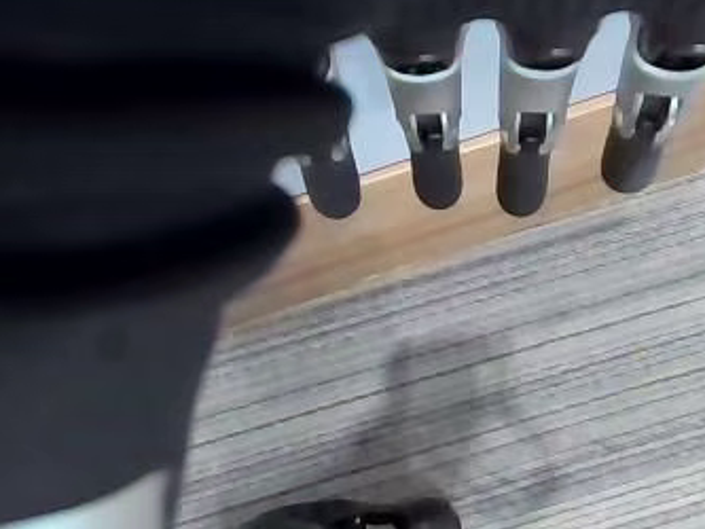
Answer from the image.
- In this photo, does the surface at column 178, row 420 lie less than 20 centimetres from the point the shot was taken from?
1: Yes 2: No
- 1: Yes
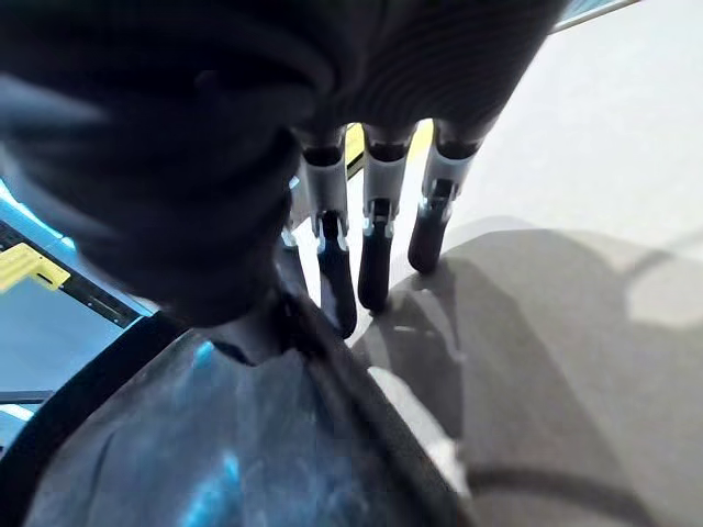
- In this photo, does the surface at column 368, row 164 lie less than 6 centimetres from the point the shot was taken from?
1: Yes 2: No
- 2: No
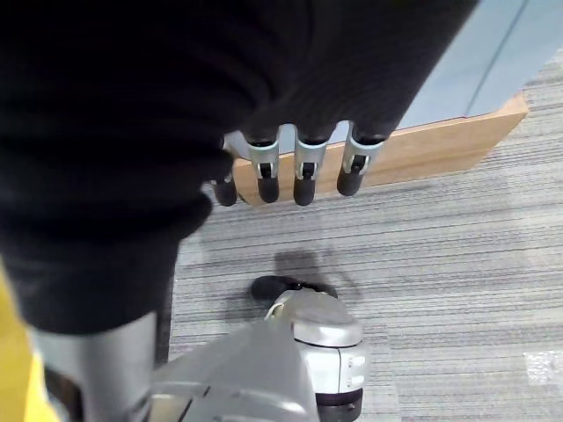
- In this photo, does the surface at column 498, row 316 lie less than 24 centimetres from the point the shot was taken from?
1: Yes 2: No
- 2: No
